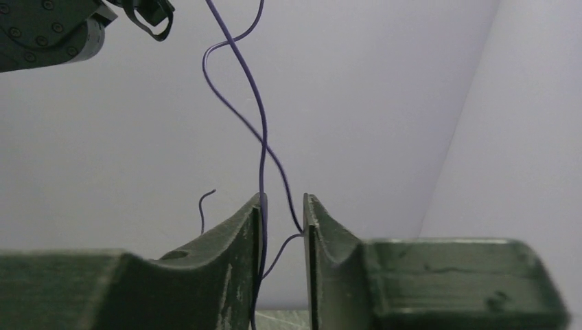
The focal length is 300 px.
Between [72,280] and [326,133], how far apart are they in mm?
574

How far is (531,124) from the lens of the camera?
0.50m

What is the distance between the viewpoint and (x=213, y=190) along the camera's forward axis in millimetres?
577

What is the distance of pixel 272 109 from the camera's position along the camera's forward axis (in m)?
0.55

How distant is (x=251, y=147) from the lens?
567mm

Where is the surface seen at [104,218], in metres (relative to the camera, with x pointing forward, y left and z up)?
(0.547, 0.355, -0.102)

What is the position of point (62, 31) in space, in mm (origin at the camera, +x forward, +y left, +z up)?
(195, 155, 87)

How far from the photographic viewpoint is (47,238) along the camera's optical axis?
534mm

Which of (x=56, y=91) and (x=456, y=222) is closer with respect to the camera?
(x=56, y=91)

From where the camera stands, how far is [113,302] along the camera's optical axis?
34mm

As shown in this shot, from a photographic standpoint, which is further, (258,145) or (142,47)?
(258,145)

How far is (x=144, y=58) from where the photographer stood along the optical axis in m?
0.48

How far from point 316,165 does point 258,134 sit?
0.14 meters

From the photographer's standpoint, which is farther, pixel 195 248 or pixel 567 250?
pixel 567 250

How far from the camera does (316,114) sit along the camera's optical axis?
0.58 m

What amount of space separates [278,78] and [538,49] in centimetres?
45.1

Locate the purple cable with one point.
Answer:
(264, 142)

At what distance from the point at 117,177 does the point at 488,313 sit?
0.60 meters
